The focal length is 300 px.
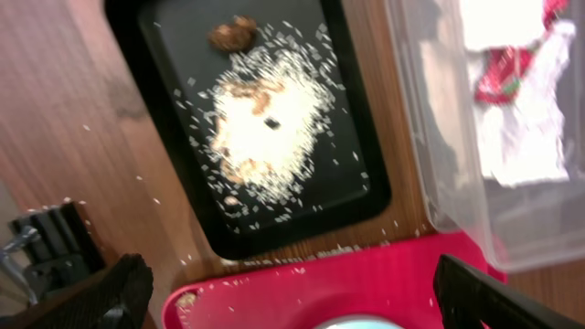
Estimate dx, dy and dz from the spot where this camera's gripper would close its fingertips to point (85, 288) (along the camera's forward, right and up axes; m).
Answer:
(-0.026, -0.048, 0.005)

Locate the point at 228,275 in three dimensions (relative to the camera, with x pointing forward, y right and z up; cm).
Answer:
(35.1, -7.6, -13.1)

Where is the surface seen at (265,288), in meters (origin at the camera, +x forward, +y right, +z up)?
(0.355, -0.033, -0.148)

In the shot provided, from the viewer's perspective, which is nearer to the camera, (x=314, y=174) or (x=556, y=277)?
(x=314, y=174)

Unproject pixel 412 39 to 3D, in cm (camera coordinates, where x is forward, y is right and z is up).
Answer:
(27.8, 11.3, 11.8)

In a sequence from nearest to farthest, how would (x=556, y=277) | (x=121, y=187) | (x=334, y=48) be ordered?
(x=334, y=48), (x=121, y=187), (x=556, y=277)

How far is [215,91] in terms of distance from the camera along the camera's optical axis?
0.29 m

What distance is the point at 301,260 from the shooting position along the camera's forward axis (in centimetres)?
34.8

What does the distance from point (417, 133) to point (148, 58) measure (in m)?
0.28

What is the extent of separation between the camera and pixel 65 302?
0.207 ft

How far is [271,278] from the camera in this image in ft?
1.15

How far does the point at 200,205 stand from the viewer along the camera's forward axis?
0.982 feet

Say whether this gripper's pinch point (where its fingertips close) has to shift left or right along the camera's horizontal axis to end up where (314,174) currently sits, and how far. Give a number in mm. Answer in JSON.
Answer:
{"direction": "right", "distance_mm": 24}

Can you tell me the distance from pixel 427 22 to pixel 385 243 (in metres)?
0.23

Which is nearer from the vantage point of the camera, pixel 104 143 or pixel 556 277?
pixel 104 143

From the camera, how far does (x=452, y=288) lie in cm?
8.5

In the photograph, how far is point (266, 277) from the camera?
35.1 centimetres

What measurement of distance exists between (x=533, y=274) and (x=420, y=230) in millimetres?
165

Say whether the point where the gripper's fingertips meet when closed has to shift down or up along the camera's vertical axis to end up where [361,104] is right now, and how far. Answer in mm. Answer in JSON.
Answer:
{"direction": "up", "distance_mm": 93}

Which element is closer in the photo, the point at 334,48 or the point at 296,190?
the point at 334,48

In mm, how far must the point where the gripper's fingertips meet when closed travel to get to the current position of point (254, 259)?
266

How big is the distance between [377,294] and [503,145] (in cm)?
22.1

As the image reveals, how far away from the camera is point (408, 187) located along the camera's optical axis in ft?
1.08

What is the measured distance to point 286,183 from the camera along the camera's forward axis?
12.60 inches

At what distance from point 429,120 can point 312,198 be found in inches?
5.77

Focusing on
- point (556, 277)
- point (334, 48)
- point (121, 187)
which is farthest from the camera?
point (556, 277)

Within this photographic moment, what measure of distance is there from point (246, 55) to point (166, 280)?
0.27 m
